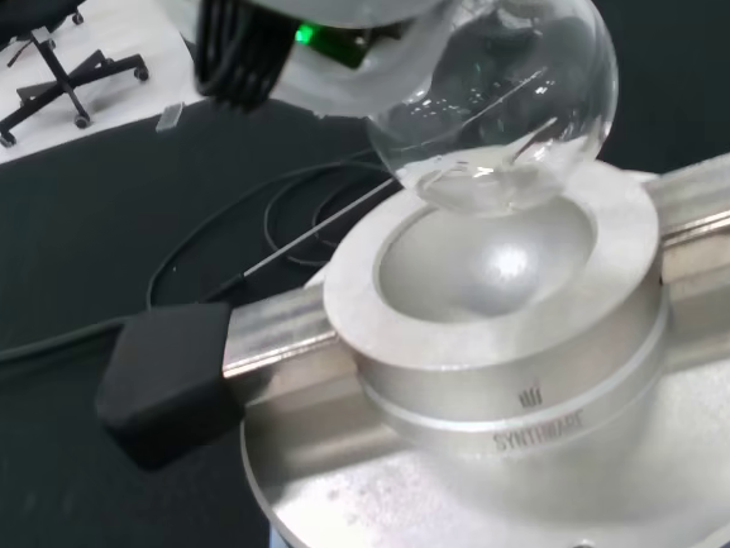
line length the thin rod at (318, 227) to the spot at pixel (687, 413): 13.1 inches.
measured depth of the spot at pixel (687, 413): 6.3 inches.
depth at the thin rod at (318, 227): 18.6 inches.
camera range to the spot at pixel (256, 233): 19.4 inches.
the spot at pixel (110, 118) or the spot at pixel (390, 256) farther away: The spot at pixel (110, 118).
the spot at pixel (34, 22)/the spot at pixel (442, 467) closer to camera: The spot at pixel (442, 467).
